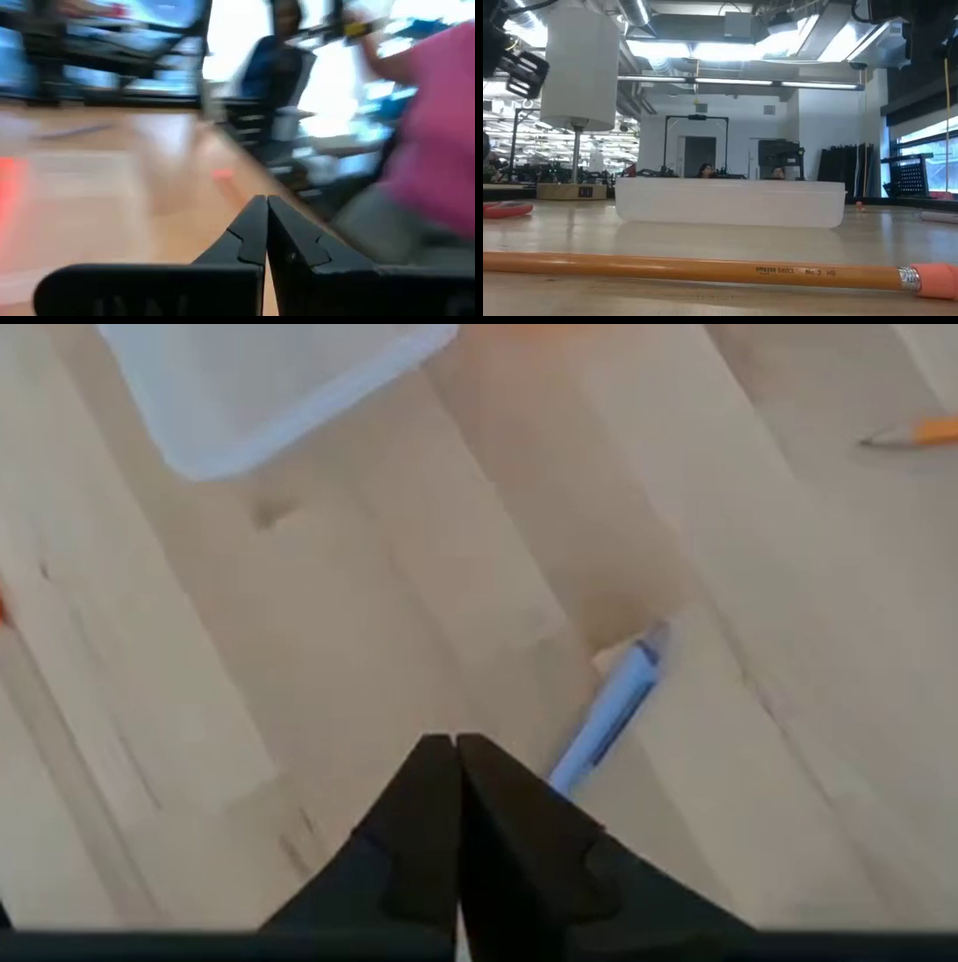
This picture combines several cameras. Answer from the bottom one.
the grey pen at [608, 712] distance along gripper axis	0.161 meters
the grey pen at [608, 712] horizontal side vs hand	right
